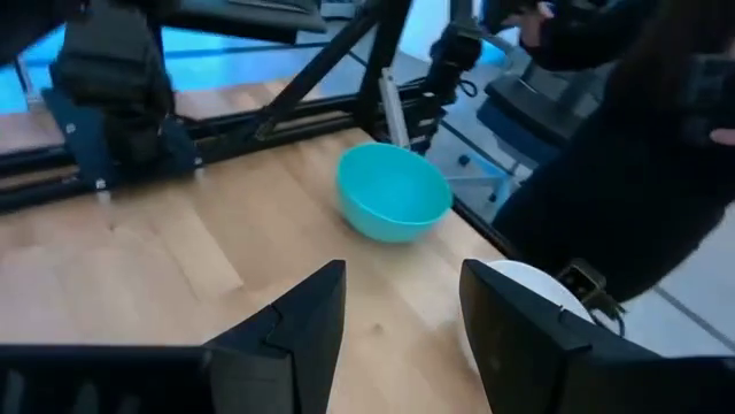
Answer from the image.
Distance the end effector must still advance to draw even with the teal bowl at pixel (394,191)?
40.6 centimeters
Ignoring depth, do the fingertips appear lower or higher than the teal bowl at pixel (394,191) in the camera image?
lower
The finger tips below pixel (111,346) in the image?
no
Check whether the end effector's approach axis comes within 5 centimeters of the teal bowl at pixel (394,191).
no
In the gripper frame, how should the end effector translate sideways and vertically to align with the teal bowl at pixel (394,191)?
right 2.2 centimeters, down 9.9 centimeters
